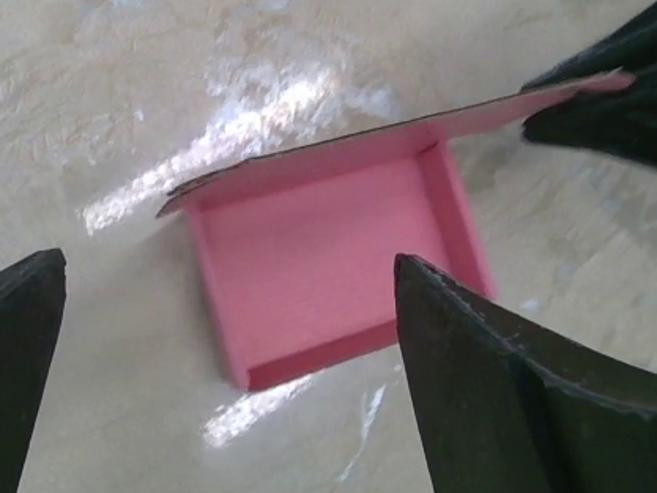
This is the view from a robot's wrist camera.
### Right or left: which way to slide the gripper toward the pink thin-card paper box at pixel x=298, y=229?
right

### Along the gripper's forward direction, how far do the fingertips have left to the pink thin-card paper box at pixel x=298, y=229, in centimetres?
about 9.2 centimetres

